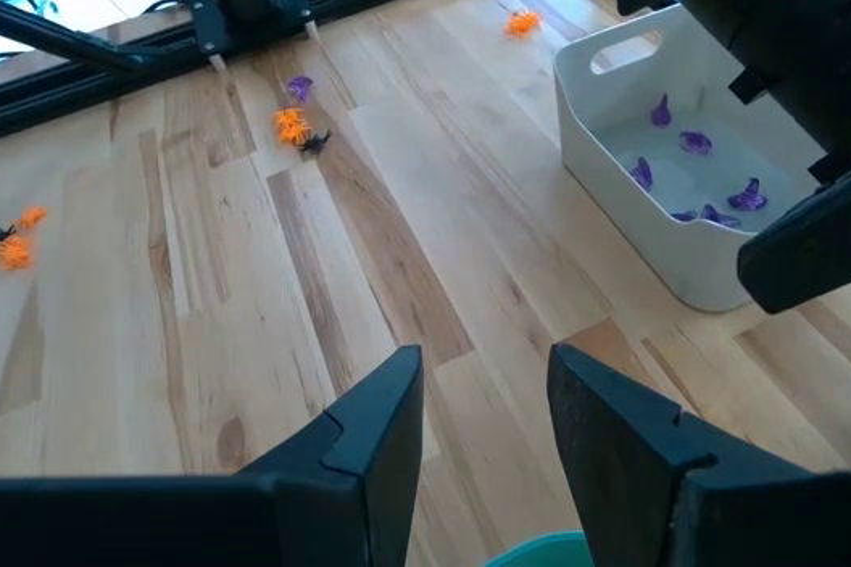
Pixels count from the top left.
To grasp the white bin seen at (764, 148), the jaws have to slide right.
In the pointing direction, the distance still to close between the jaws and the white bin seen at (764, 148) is 28 cm.
